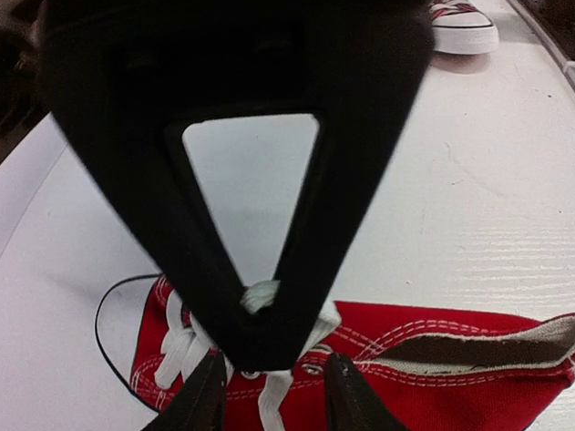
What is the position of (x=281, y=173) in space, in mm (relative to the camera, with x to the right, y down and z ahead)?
(-5, -33, 240)

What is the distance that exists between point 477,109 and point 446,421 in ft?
0.76

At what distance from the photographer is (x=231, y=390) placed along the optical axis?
0.13 meters

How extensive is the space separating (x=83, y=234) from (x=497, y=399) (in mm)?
357

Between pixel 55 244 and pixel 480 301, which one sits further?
pixel 55 244

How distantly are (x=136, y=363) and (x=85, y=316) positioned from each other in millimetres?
122

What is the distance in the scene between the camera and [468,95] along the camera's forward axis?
0.23m

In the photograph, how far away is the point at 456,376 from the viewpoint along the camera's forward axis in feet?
0.30

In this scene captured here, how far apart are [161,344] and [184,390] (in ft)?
0.29

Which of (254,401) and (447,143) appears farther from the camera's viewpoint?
(447,143)

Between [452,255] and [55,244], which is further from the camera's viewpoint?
[55,244]

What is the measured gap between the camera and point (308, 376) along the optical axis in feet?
0.38

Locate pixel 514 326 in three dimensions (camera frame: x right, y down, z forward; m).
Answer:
(0.078, 0.039, 0.083)

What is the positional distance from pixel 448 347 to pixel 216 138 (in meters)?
0.27

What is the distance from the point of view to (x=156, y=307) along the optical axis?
151 mm

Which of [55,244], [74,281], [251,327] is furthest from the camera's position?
[55,244]

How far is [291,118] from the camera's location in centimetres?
27.4

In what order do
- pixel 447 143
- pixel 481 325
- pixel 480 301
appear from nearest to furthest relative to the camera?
pixel 481 325, pixel 480 301, pixel 447 143

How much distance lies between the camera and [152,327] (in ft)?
0.48

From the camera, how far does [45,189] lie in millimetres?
382

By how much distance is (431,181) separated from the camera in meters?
0.20

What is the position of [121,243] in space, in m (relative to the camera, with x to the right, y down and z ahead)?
(-0.150, 0.026, 0.252)

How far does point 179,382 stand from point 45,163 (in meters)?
0.53
